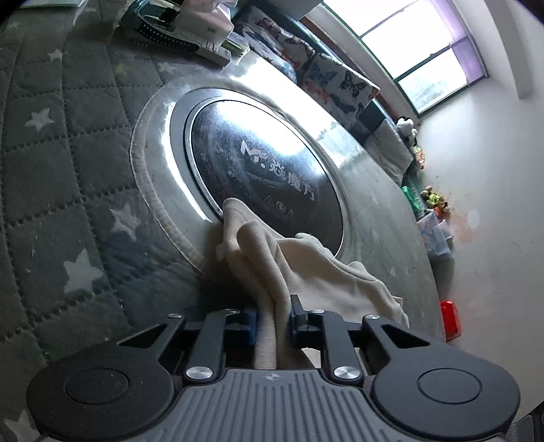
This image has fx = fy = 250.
i need the depth for the spot at (366, 179)
Answer in a sentence.
Answer: The depth is 50.5 cm.
Which one's further back, the spot at (287, 265) or the spot at (421, 245)? Answer in a sentence.
Answer: The spot at (421, 245) is more distant.
From the spot at (421, 245), how far is the spot at (287, 265)? Tell me briefly.
Answer: Around 62.7 cm.
the depth at the spot at (347, 336)? Answer in a sentence.
Answer: That's 8.4 cm.
At what distance from the camera does the spot at (245, 24) appear? Tell me briefly.
Answer: Estimated at 120.9 cm.
